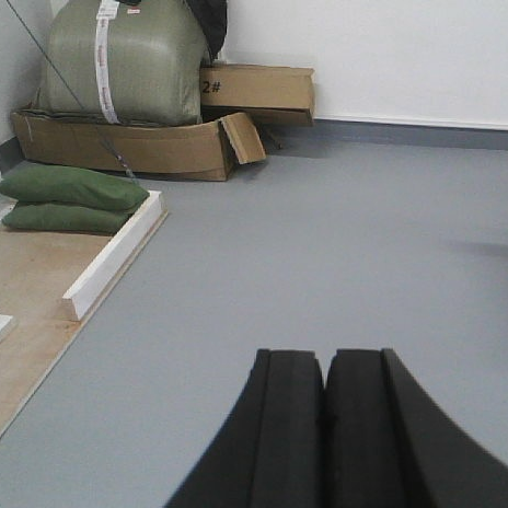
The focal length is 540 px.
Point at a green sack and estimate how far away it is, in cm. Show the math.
Location: (42, 183)
Endpoints: (70, 203), (74, 168)
Size in pixels = sqrt((74 - 70)^2 + (203 - 168)^2) = 35 px
Physical size ≈ 12.3 cm
Depth = focal length * physical size / size in pixels = 540 * 12.3 / 35 = 189.8 cm
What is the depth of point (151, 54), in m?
2.120
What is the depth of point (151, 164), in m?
2.295
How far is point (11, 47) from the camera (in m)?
2.360
